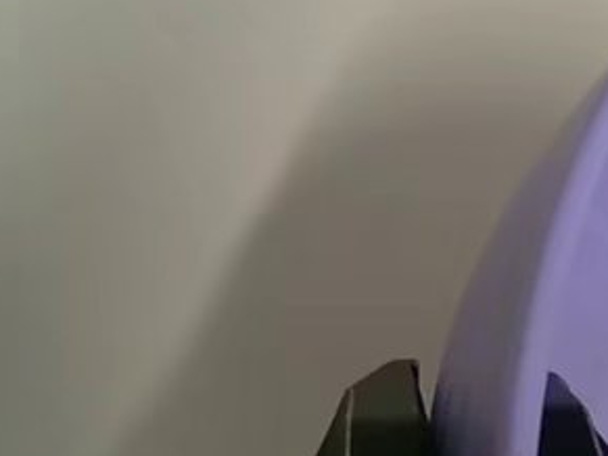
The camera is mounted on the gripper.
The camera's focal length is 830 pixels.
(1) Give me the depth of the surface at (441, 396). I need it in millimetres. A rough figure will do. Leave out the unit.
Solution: 81
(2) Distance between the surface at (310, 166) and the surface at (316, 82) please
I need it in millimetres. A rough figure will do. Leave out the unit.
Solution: 17
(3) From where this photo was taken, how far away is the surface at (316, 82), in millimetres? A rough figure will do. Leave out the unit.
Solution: 158
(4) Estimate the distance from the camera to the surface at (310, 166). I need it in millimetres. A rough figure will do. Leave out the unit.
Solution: 153
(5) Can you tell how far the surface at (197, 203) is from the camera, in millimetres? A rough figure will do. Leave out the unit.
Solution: 147
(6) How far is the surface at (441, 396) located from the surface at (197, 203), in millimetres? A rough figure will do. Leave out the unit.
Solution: 77
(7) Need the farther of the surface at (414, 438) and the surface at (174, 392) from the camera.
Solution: surface at (174, 392)
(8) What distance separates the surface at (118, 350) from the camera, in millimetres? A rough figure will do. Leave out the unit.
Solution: 137
